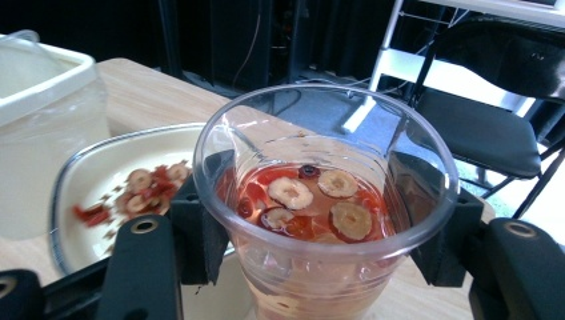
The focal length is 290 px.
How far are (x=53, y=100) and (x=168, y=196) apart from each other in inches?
6.34

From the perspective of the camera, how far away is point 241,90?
1.721 metres

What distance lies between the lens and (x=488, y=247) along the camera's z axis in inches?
2.49

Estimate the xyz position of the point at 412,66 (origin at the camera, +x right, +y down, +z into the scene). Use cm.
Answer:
(73.9, -53.1, 163.4)

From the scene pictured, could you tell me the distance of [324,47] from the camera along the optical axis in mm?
2104

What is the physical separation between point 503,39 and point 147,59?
1616 millimetres

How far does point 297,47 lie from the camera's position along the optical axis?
1.610 m

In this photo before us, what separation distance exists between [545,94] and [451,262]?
2.887 ft

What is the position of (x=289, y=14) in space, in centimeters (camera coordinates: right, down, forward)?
(5.0, -92.9, 184.1)

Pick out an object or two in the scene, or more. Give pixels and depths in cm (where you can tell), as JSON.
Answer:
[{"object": "clear plastic cup", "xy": [320, 167]}, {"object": "strainer", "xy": [100, 187], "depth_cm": 22.3}]

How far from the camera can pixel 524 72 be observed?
69.0 centimetres

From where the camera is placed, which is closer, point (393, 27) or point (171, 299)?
point (171, 299)

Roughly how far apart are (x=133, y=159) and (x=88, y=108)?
0.374 ft

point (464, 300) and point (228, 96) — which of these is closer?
point (464, 300)

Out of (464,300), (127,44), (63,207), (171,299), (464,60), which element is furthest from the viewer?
(127,44)

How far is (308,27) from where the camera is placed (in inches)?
69.08

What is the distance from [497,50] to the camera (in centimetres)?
68.5

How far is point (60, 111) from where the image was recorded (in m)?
0.275
